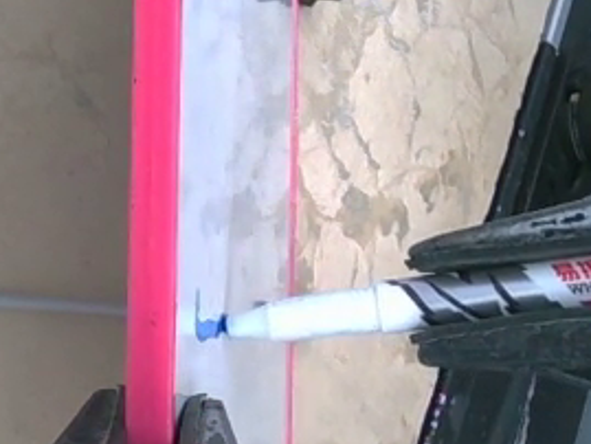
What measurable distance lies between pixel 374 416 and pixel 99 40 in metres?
0.219

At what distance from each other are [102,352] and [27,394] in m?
0.034

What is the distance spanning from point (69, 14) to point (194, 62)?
245 millimetres

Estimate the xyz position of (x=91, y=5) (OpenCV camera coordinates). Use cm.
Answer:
(-8.1, -8.5, 36.8)

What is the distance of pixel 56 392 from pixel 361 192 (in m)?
0.183

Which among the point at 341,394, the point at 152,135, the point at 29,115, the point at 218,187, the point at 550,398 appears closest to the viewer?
the point at 152,135

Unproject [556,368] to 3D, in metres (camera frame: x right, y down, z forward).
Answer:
(0.044, 0.025, 0.165)

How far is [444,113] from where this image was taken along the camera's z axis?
0.504m

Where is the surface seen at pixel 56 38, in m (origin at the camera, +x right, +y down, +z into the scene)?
(-0.092, -0.070, 0.357)

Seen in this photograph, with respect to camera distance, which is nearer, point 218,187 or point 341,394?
point 218,187

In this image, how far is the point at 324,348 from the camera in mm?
438

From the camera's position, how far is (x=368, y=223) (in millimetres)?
462

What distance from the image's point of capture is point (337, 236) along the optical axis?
0.448 meters

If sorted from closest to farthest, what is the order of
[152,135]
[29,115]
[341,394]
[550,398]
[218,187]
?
[152,135], [218,187], [29,115], [341,394], [550,398]

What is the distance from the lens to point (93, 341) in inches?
14.13

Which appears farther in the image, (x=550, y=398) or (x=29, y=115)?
(x=550, y=398)

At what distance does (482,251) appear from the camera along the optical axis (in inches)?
6.63

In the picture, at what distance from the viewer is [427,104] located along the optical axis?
496 mm

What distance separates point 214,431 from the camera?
0.122 metres

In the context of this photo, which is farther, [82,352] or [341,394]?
[341,394]

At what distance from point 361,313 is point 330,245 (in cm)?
27.1

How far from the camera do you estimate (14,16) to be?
1.135 feet

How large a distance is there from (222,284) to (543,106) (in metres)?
0.421
